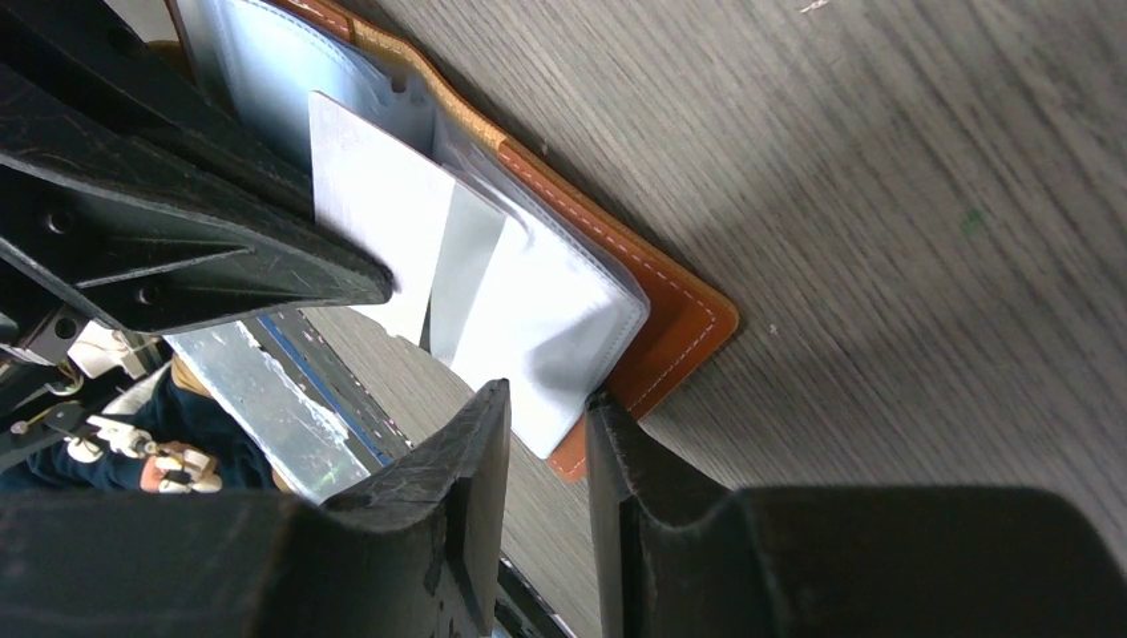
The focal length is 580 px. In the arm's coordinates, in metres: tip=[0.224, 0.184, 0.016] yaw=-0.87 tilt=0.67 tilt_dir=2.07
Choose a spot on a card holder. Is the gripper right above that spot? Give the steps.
Card holder: pixel (690, 324)
Where the gripper would land: (545, 395)
Error right in the picture: about 0.033 m
Error up in the picture: about 0.040 m
Picture right, in the arm's axes = (cos(yaw), sin(yaw)) = (cos(-0.87), sin(-0.87)) = (0.645, -0.764)
Picture up, in the arm's axes = (-sin(yaw), cos(yaw)) = (0.764, 0.645)
Move = error right * picture right + error up * picture up = 0.033 * (0.645, -0.764) + 0.040 * (0.764, 0.645) = (0.052, 0.001) m
Goal = tip + move = (0.224, 0.184) + (0.052, 0.001) = (0.276, 0.185) m
Distance to move = sqrt(0.052^2 + 0.001^2) = 0.052 m
Lined up (within 0.02 m)? 0.052 >= 0.02, so no
